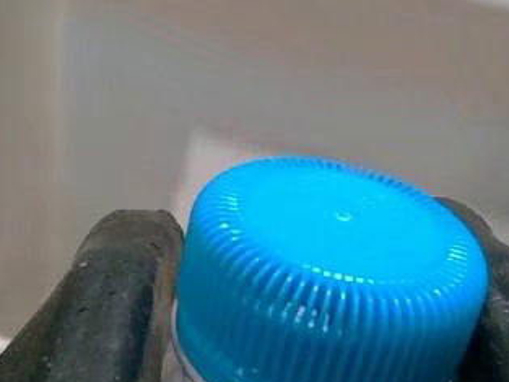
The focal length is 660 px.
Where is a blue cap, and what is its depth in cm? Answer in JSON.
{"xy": [332, 283], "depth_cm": 6.1}
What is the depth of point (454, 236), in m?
0.072
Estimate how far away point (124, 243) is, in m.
0.076
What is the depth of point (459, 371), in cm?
7.2
